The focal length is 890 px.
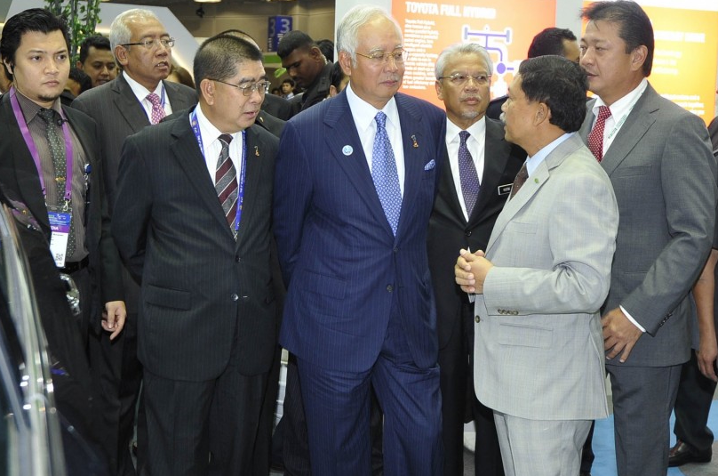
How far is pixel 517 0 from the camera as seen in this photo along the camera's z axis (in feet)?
17.0

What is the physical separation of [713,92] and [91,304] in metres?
4.70

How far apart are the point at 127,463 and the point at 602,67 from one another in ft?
7.59

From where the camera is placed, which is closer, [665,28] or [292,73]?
[292,73]

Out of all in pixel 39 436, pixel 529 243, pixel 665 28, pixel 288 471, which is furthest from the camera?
pixel 665 28

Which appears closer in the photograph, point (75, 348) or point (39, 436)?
point (39, 436)

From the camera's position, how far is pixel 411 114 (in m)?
2.84

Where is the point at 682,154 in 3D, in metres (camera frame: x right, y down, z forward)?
(0.90, -0.23, 2.51)

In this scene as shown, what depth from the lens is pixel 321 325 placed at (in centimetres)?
268

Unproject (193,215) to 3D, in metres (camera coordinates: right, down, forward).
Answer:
(-0.50, -0.07, 2.66)

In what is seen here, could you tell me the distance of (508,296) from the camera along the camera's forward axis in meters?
2.27

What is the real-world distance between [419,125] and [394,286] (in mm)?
522

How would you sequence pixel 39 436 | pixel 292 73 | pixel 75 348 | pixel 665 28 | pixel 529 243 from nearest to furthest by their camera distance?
pixel 39 436 < pixel 75 348 < pixel 529 243 < pixel 292 73 < pixel 665 28

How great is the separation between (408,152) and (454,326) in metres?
0.72

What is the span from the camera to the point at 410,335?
2.72 metres

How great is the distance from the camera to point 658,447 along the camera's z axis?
2.65 m

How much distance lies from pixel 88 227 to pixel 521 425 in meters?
1.60

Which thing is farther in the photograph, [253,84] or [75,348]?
[253,84]

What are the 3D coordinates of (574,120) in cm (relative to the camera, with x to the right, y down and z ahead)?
(56, -31, 235)

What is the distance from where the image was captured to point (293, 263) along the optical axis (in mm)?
2816

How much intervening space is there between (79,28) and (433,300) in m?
3.39

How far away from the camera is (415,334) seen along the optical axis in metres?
2.73

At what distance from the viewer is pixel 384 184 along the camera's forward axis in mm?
2707
